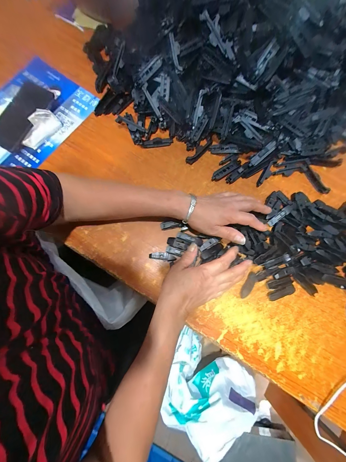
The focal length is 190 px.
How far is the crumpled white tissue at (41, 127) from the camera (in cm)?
41.1
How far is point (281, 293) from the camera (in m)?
0.350
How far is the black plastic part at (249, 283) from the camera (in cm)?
35.9
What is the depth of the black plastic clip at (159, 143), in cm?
42.8
